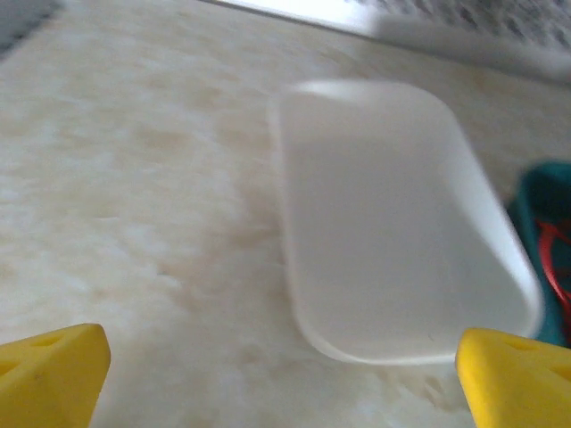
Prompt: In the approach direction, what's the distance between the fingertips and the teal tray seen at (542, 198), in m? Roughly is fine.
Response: Around 0.22 m

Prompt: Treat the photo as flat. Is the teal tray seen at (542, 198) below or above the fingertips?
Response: Above

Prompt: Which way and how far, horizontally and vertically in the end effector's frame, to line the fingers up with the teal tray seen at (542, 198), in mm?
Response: 236 mm right and 51 mm down

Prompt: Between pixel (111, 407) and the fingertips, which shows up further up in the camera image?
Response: The fingertips

